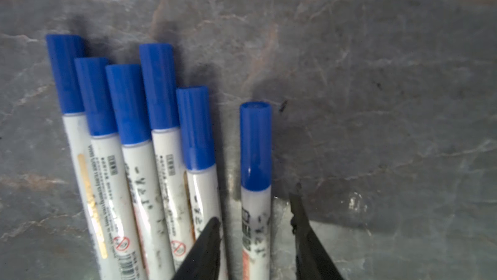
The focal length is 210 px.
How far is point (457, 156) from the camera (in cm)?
8.3
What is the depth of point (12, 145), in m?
0.131
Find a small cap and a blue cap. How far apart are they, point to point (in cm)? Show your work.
Small cap: at (125, 80), depth ≈ 9.1 cm
Blue cap: at (65, 45), depth ≈ 9.5 cm
Gap in the image plane ≈ 3.4 cm
Depth gap = 9.5 - 9.1 = 0.4 cm
Straight-line distance = sqrt(gap in the image plane^2 + depth gap^2) = sqrt(3.4^2 + 0.4^2) = 3.4 cm
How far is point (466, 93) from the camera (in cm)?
7.7
